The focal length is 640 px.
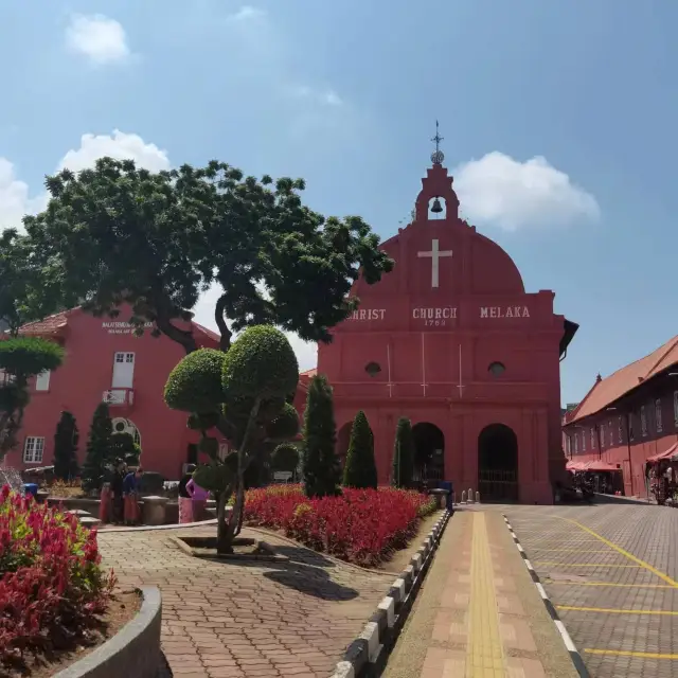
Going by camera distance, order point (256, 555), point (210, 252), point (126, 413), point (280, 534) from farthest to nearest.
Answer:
point (126, 413)
point (210, 252)
point (280, 534)
point (256, 555)

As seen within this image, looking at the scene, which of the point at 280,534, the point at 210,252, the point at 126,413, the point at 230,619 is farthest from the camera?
the point at 126,413

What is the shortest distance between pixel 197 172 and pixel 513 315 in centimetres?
1661

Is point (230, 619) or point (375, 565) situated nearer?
point (230, 619)

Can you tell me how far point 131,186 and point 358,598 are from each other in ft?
52.0

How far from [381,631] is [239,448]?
14.1ft

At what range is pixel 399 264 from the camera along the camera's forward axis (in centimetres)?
3238

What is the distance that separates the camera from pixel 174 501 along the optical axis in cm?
1606

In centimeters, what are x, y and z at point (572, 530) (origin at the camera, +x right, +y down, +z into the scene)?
(631, 517, 1742)

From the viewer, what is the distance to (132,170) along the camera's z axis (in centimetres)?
2094

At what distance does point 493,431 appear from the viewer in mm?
32594

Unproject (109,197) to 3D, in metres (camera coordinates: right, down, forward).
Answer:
(-6.90, -4.25, 19.39)

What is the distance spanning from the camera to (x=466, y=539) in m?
14.0

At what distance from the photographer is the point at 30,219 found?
20.8 metres

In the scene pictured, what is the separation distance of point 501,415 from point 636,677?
2346cm

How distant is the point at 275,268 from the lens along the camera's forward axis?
19531 mm

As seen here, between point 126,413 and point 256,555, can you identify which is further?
point 126,413

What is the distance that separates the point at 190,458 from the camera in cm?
2842

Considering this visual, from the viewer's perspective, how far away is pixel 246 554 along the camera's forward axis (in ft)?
30.0

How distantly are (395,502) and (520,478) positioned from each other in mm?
15164

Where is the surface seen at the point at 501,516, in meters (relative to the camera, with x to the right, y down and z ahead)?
(5.09, 5.56, 20.19)

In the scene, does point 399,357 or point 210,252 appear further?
point 399,357

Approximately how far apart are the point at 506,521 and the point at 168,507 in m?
9.56
